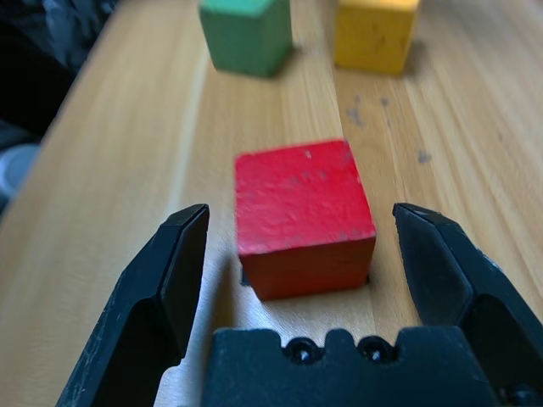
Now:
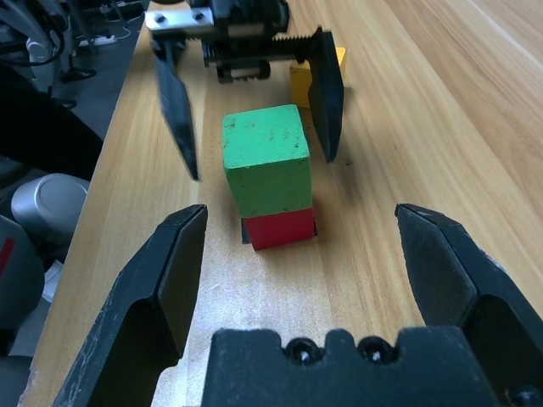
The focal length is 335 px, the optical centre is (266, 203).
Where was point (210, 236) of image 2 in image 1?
hidden
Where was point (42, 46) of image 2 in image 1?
[61, 7]
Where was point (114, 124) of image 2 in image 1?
[82, 82]
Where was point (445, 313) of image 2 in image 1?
on the gripper
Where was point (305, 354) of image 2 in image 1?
on the gripper
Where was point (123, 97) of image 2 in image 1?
[101, 48]
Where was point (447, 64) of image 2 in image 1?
out of view
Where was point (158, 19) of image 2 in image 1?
out of view
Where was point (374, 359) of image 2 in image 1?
on the gripper
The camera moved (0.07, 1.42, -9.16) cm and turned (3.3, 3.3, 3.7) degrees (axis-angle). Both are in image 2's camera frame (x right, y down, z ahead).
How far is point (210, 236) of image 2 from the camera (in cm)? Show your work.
Match in image 1: hidden, so can't triangulate
Depth ≈ 22.5 cm
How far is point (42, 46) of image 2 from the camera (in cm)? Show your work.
Match in image 1: (61, 7)
Lens distortion: small
Corrected for the turn = (61, 7) rotated by (-3.3, -3.3, -3.7) degrees = (28, 39)
Disparity in x = 28 − 42 = -14 px
Pixels from centre = 28 − 266 = -238 px
Depth = (focal length × move right − pixels from centre × move ahead) ÷ disparity = (335 × 0.07 − (-238) × (-9.16)) ÷ (-14) = (23.45 − 2180.08) ÷ (-14) = -2156.63 ÷ (-14) = 154.0 cm
